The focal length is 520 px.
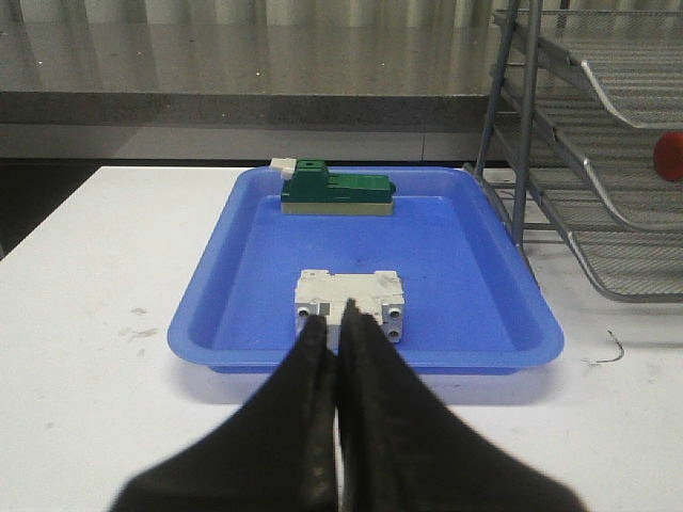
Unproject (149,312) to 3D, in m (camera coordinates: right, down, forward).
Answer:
(-0.152, 0.063, 0.414)

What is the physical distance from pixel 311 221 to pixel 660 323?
32.3cm

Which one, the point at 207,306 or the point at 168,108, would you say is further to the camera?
the point at 168,108

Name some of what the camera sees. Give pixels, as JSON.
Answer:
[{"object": "white block", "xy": [350, 296]}]

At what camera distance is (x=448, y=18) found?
1.214 m

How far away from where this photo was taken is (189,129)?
2.209 ft

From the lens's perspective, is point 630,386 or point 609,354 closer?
point 630,386

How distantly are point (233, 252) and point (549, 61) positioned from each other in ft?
1.012

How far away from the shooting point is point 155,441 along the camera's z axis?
306 mm

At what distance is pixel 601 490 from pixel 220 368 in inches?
9.00

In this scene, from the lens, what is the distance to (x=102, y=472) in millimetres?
288

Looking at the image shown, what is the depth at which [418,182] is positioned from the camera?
59.8cm

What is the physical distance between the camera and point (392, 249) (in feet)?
1.640

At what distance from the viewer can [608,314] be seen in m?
0.414

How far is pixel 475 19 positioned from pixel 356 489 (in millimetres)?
1295

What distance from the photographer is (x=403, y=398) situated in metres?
0.081

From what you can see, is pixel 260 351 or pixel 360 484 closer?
pixel 360 484

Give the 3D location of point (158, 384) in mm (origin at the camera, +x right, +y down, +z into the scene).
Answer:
(-121, 100, 346)
